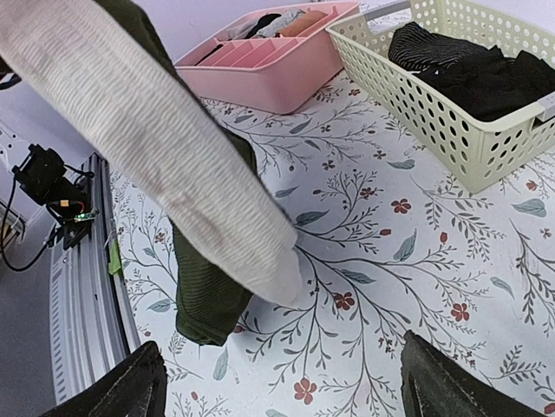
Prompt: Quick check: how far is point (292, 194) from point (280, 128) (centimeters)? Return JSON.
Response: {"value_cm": 12.0}

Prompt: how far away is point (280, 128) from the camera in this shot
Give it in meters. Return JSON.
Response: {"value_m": 0.378}

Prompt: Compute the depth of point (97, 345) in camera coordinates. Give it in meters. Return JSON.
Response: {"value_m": 0.272}

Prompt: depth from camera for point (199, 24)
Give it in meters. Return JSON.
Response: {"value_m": 0.614}

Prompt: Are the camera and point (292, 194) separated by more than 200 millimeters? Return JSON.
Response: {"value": true}

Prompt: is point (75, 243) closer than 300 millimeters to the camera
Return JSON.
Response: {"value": false}

